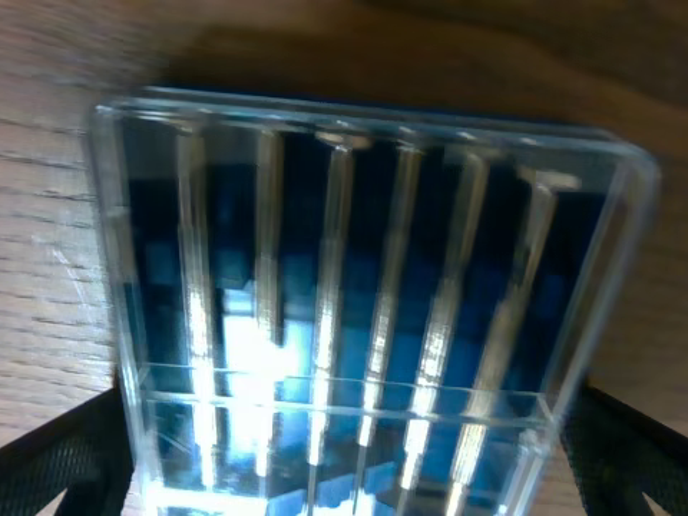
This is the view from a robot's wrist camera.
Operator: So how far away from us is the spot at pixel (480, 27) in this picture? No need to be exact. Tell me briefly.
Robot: 7cm or so.
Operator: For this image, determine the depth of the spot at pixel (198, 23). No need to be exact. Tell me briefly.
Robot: Maybe 7cm.
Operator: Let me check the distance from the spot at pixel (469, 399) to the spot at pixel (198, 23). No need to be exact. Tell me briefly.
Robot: Best guess: 8cm.
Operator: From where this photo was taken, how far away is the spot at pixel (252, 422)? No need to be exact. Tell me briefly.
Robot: About 9cm.
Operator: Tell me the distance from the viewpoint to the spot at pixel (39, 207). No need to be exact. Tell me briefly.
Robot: Looks like 8cm.
